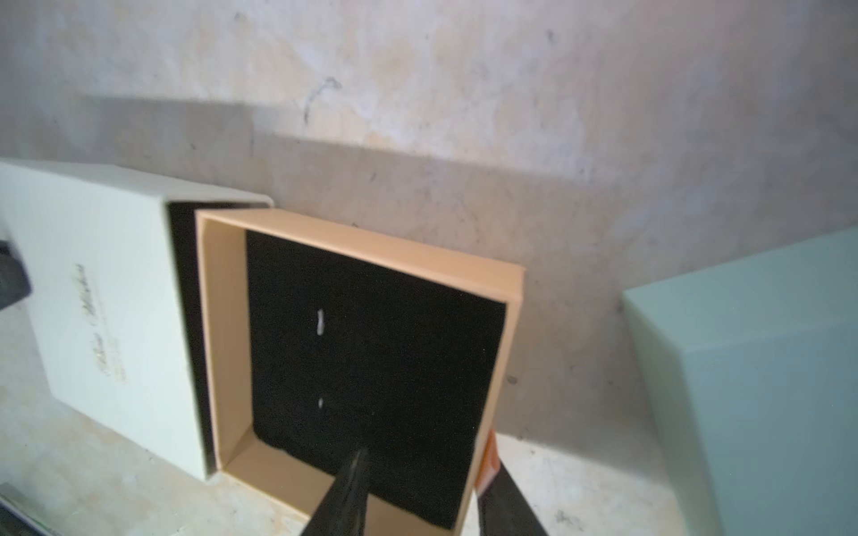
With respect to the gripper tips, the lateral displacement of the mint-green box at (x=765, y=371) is 0.054 m to the right.
